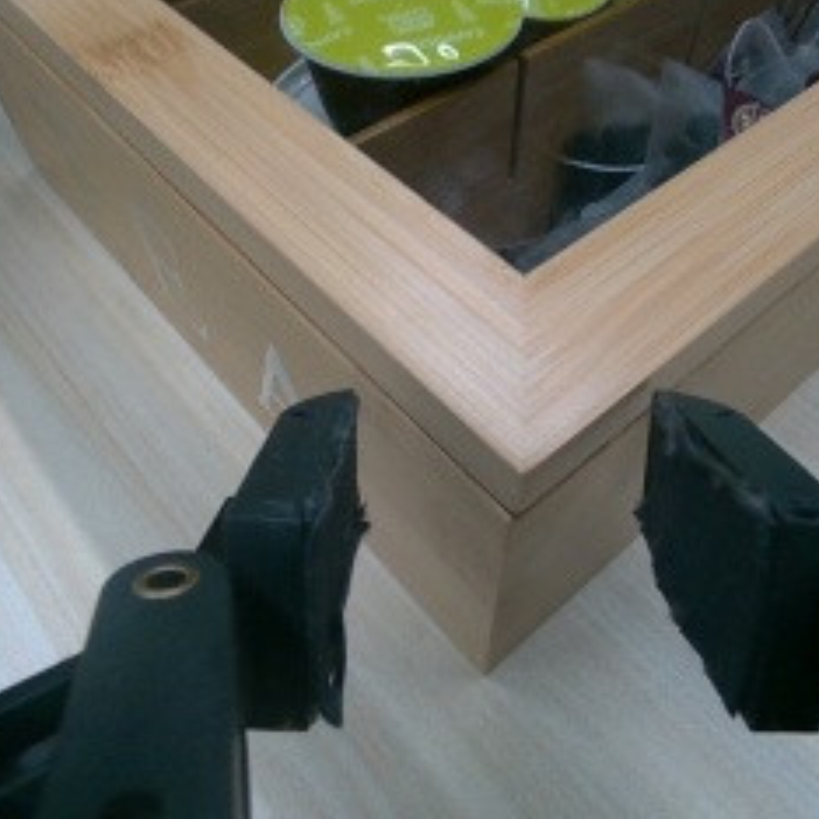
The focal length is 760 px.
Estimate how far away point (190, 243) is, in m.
0.154
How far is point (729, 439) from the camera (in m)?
0.082
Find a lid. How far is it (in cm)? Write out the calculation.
Location: (372, 26)
Edge pixels: (285, 28), (519, 28)
Size in pixels = 519 - 285 = 234 px
Actual size ≈ 5.0 cm
Depth = focal length * actual size / size in pixels = 760 * 5.0 / 234 = 16.2 cm
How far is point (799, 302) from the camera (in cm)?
12.9
